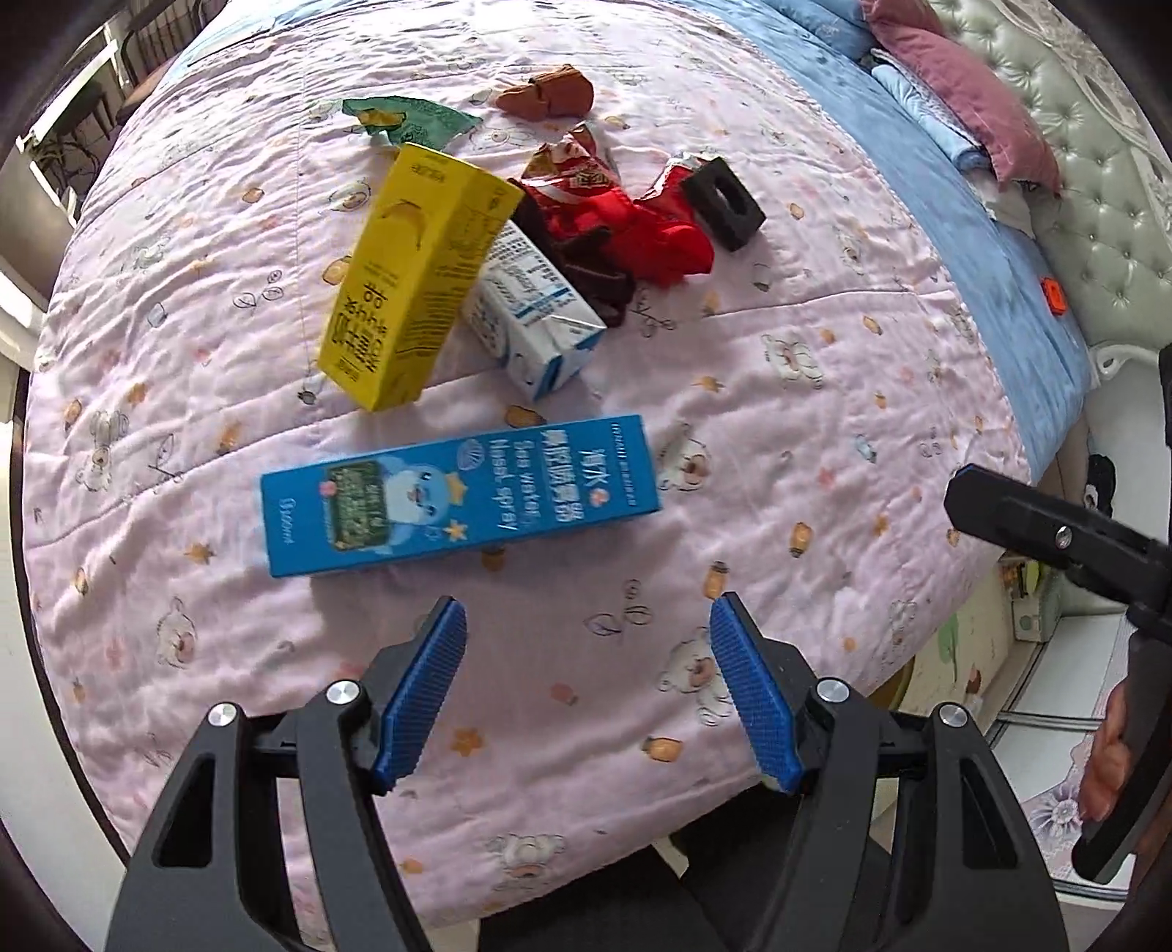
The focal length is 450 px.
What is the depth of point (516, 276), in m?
0.196
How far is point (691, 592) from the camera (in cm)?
24.5
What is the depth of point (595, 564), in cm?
23.5
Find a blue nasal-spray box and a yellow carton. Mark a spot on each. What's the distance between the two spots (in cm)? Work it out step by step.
Blue nasal-spray box: at (462, 495), depth ≈ 17.9 cm
Yellow carton: at (411, 279), depth ≈ 16.1 cm
Offset in the image plane ≈ 9.1 cm
Depth offset = 17.9 − 16.1 = 1.8 cm
Total distance = √(offset in the image plane² + depth offset²) = √(9.1² + 1.8²) = 9.3 cm
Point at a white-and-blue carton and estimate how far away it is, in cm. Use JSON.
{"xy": [535, 315], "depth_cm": 19.6}
